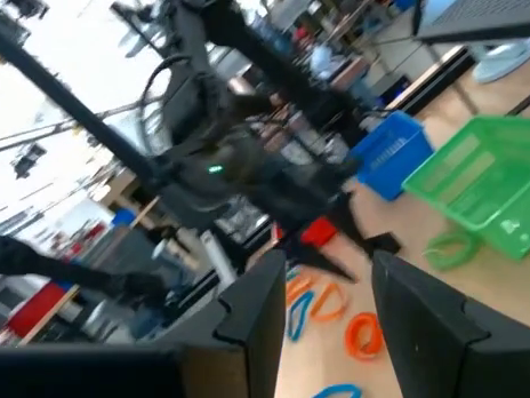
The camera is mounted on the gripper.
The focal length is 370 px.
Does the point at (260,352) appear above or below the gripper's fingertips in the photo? below
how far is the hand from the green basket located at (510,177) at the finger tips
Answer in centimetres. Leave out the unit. 33.6
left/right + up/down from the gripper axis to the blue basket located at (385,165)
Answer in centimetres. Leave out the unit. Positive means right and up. [10.3, -7.0]
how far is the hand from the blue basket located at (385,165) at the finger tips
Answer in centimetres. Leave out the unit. 40.7
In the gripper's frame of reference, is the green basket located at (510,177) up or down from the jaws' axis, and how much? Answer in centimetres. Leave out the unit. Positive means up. -5.1
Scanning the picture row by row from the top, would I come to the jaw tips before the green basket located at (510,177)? no
